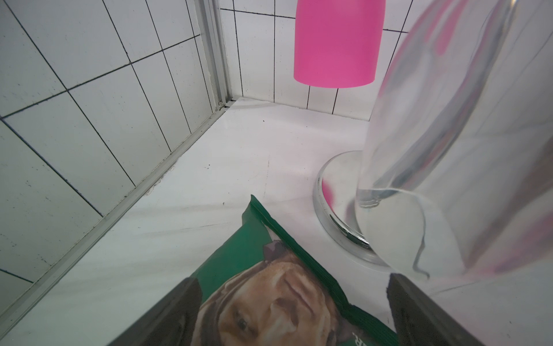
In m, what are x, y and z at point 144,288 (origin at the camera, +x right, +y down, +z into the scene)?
(-0.127, 0.097, 0.174)

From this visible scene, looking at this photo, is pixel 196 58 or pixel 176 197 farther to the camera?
pixel 196 58

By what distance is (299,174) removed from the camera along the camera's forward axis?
0.927ft

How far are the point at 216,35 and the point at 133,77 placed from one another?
181 mm

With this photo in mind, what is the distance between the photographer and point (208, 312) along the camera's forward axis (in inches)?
4.49

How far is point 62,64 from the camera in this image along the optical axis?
0.667 ft

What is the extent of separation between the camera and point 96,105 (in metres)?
0.24

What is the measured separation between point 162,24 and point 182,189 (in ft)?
0.83

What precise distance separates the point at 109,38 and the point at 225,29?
0.670ft

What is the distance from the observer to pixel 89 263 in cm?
18.7

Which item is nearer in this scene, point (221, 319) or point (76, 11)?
point (221, 319)

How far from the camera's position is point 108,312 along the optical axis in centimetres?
16.2

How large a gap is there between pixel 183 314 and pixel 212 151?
0.26 meters

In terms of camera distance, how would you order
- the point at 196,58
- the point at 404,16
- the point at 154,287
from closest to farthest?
the point at 154,287
the point at 404,16
the point at 196,58

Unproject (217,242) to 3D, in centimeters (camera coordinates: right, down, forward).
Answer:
(-7.1, 6.9, 20.7)

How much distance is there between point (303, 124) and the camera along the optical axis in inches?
15.00

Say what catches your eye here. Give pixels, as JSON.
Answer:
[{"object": "clear glass", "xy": [448, 150]}, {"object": "chrome glass holder", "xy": [329, 203]}, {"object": "pink wine glass", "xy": [334, 45]}, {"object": "green crisp bag", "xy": [239, 263]}]

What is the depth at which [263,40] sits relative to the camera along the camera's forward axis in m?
0.37
